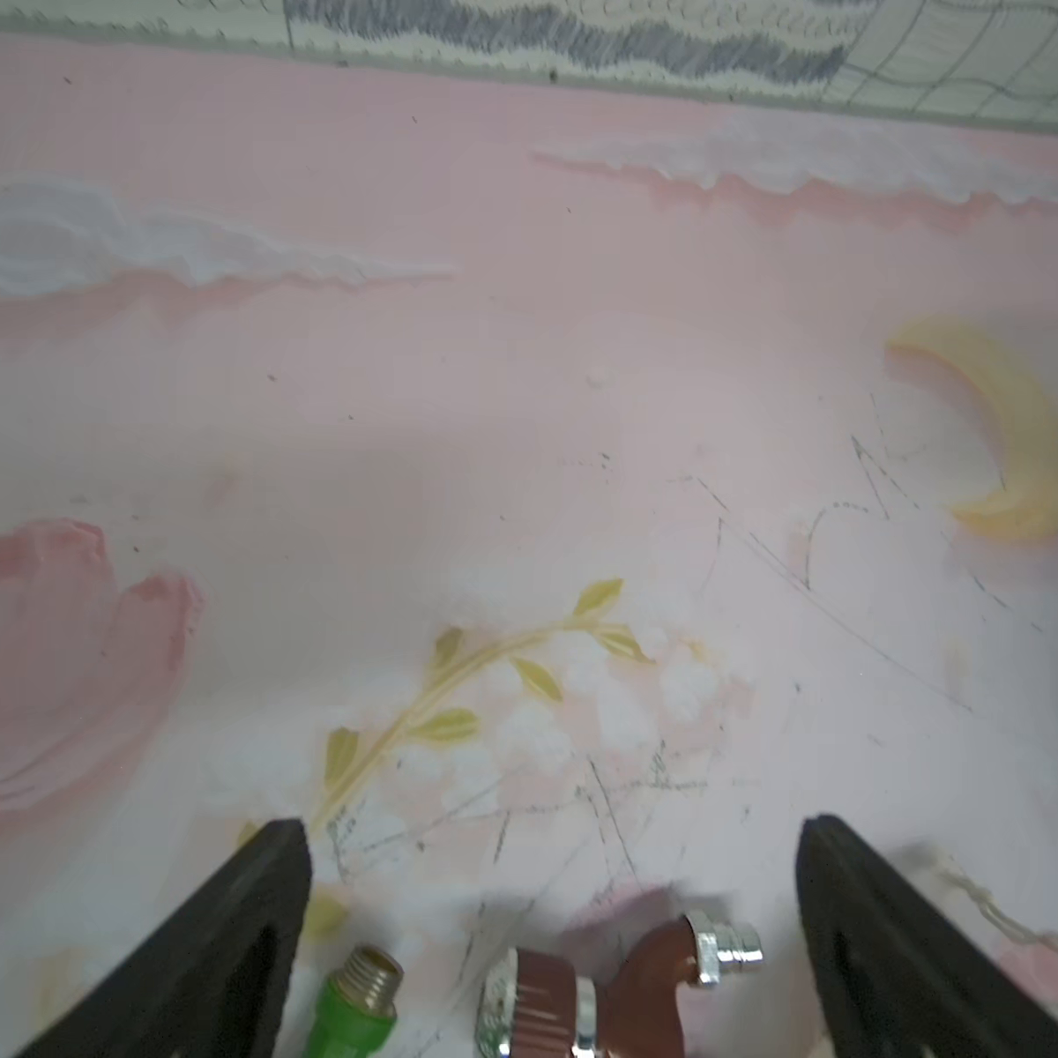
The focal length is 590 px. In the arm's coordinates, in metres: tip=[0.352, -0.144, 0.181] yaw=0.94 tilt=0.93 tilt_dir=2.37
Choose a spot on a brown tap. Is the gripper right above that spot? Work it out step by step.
Brown tap: at (548, 1016)
Going straight down, the gripper lands at: (475, 833)
Error right in the image ≈ 0.026 m
Error up in the image ≈ -0.052 m
Image right, in the arm's axes = (cos(yaw), sin(yaw)) = (cos(0.94), sin(0.94)) = (0.590, 0.808)
Image up, in the arm's axes = (-sin(yaw), cos(yaw)) = (-0.808, 0.590)
Move = error right × image right + error up × image up = 0.026 × (0.590, 0.808) + (-0.052) × (-0.808, 0.590) = (0.057, -0.010) m
Goal = tip + move = (0.352, -0.144) + (0.057, -0.010) = (0.409, -0.154) m
Length of the move = √(0.057² + (-0.010)²) = 0.058 m
Lined up (within 0.02 m)? 0.058 ≥ 0.02, so no
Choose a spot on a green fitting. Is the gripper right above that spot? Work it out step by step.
Green fitting: at (354, 1004)
Going straight down, the gripper lands at: (475, 833)
Error right in the image ≈ -0.039 m
Error up in the image ≈ -0.050 m
Image right, in the arm's axes = (cos(yaw), sin(yaw)) = (cos(0.94), sin(0.94)) = (0.590, 0.808)
Image up, in the arm's axes = (-sin(yaw), cos(yaw)) = (-0.808, 0.590)
Move = error right × image right + error up × image up = -0.039 × (0.590, 0.808) + (-0.050) × (-0.808, 0.590) = (0.017, -0.061) m
Goal = tip + move = (0.352, -0.144) + (0.017, -0.061) = (0.369, -0.205) m
Length of the move = √(0.017² + (-0.061)²) = 0.063 m
Lined up (within 0.02 m)? 0.063 ≥ 0.02, so no
